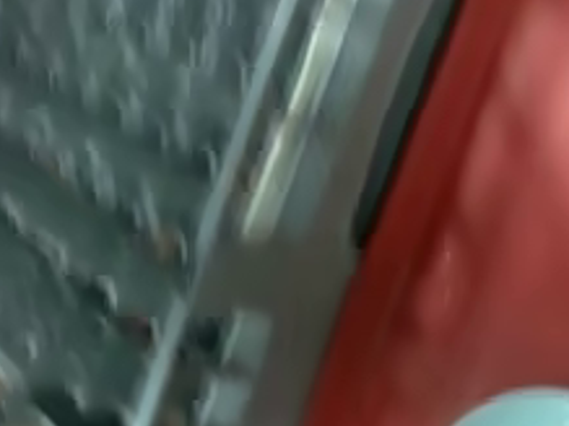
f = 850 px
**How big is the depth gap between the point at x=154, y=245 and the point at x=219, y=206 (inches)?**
5.9

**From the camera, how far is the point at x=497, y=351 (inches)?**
13.9

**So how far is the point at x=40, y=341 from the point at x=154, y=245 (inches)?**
3.2

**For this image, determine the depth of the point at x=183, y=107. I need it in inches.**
19.9

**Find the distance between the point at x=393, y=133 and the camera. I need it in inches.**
15.1

